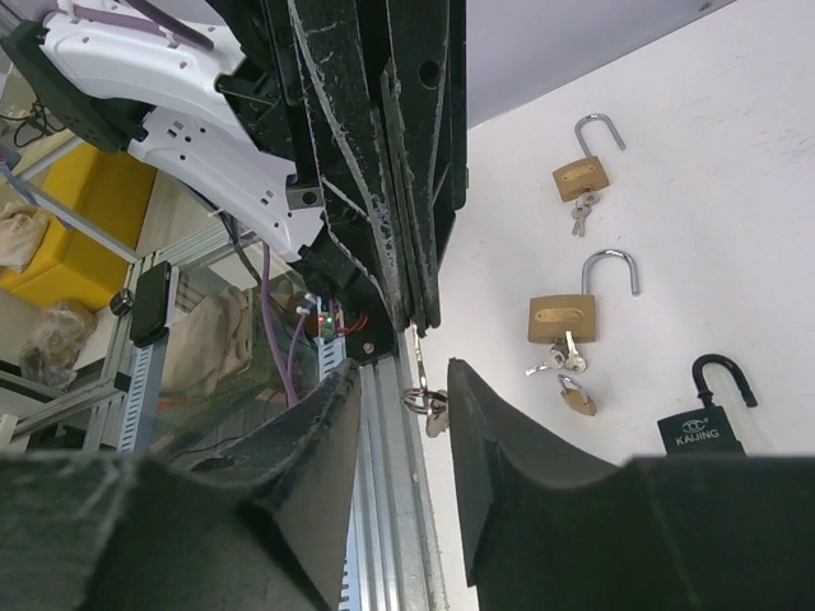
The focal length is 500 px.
Scanning the photo from left to right, which object comes up first: the silver key at pixel (576, 363) or the black padlock at pixel (703, 429)? -> the silver key
Of the black padlock at pixel (703, 429) or the silver key at pixel (576, 363), which one would someone be wrong to call the one on the left in this photo? -> the black padlock
